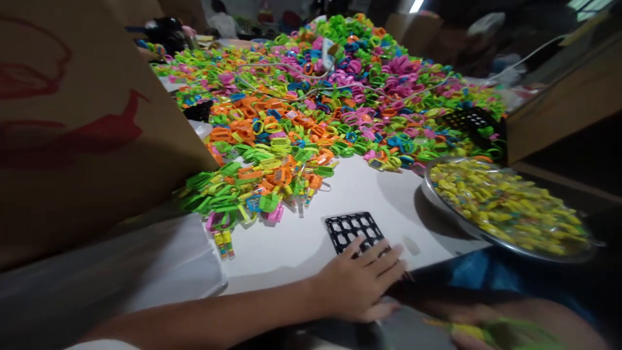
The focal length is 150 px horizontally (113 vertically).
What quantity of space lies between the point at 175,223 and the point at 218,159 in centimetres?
22.6

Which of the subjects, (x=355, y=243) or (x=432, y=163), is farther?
(x=432, y=163)

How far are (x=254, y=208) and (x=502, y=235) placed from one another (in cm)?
52.5

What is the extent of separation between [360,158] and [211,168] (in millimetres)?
476

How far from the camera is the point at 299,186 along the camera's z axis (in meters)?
0.385

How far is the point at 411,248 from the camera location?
13.56 inches

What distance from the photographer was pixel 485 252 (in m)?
0.785

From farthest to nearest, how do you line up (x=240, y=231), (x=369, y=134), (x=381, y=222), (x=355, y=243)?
(x=369, y=134)
(x=381, y=222)
(x=240, y=231)
(x=355, y=243)

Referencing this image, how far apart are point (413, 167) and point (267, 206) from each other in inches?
21.08

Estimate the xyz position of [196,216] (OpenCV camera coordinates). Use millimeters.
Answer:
(-238, 118, 330)

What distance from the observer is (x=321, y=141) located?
1.855 feet

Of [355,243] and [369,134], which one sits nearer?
[355,243]

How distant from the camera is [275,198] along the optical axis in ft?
1.112

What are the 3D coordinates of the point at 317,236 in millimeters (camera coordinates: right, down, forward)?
(26, 178, 336)

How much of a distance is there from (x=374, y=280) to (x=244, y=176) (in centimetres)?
35.2

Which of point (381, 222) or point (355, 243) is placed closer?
point (355, 243)

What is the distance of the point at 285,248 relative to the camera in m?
0.310

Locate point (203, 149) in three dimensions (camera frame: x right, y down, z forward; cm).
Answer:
(-22.4, -7.7, 33.2)

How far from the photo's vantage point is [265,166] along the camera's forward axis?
0.380m

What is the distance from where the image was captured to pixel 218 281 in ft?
0.854

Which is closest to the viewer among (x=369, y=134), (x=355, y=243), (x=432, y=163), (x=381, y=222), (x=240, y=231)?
(x=355, y=243)

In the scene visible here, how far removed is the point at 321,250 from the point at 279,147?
37.6cm

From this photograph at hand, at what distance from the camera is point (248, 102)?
53.2 cm
